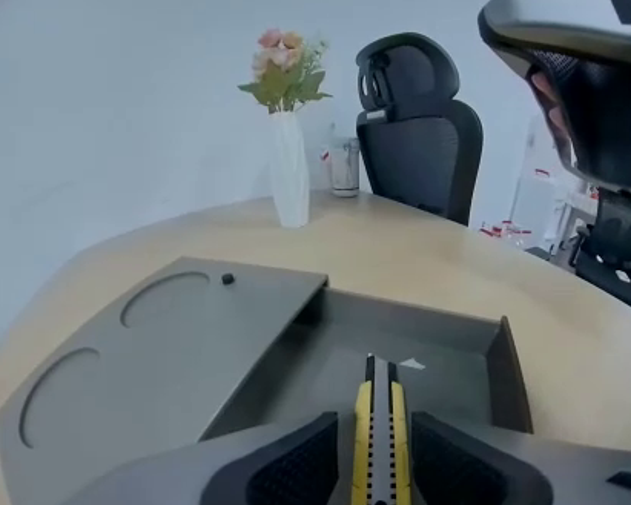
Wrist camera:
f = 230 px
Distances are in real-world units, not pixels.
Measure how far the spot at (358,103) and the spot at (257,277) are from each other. approximately 0.88 m
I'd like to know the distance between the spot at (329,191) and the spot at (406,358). approximately 0.76 m
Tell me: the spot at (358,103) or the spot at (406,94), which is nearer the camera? the spot at (406,94)
